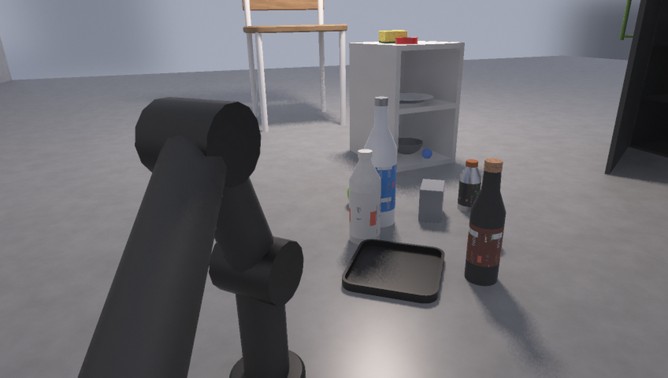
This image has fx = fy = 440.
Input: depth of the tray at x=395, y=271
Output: 84.7 cm.
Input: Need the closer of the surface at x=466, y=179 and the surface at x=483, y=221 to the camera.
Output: The surface at x=483, y=221.
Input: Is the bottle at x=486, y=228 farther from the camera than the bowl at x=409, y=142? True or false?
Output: False.
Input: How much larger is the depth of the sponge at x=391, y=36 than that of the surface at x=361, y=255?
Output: 49.9 cm.
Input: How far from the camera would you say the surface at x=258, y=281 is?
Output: 46.6 cm.
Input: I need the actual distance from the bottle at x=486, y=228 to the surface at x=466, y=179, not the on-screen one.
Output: 34.6 cm.
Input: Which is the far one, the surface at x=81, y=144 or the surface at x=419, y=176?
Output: The surface at x=81, y=144.
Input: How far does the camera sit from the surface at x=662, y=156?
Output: 153.7 cm.
